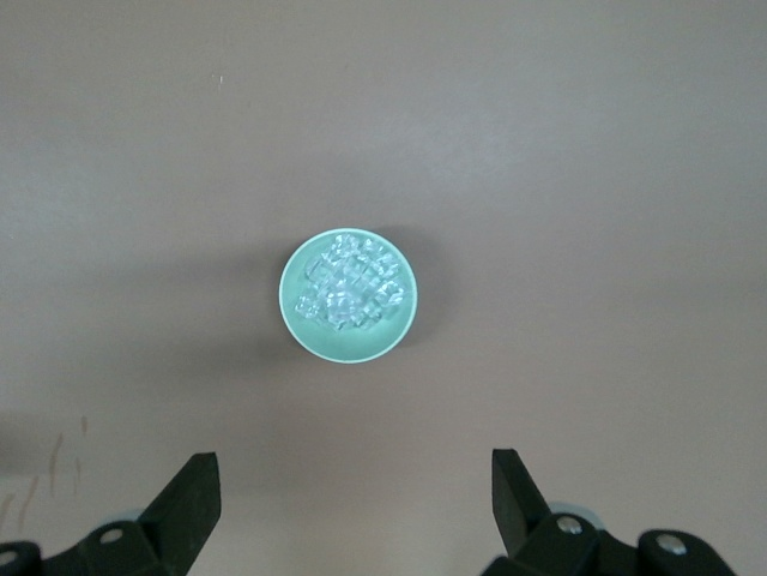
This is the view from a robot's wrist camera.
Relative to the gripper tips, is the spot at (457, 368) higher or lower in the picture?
higher
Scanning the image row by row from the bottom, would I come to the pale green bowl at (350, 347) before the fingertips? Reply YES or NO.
NO
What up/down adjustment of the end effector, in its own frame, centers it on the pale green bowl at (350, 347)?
down: 3.6 cm
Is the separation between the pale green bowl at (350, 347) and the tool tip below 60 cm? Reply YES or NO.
YES
